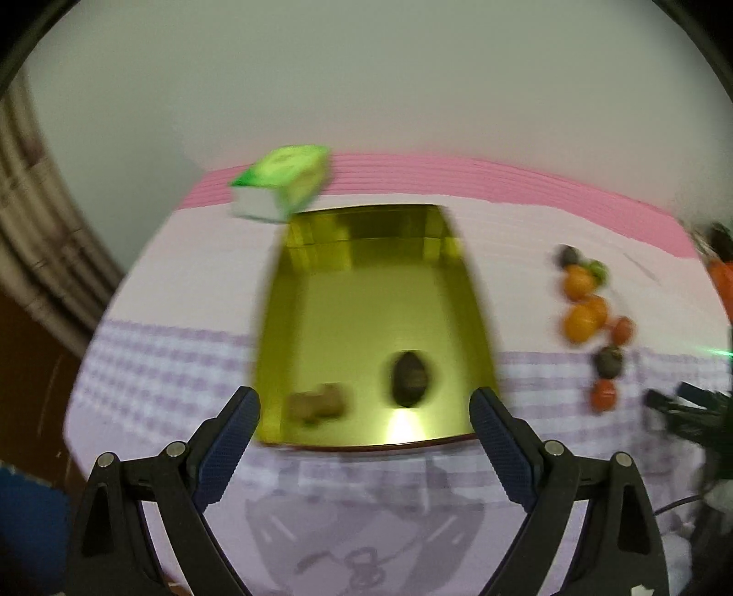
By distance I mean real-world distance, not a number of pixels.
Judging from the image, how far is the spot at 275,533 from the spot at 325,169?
around 44.8 centimetres
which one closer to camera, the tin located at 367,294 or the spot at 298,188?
the tin located at 367,294
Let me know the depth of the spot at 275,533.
around 15.7 centimetres
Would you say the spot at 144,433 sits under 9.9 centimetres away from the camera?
no
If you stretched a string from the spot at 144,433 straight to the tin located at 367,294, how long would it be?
around 27.4 centimetres
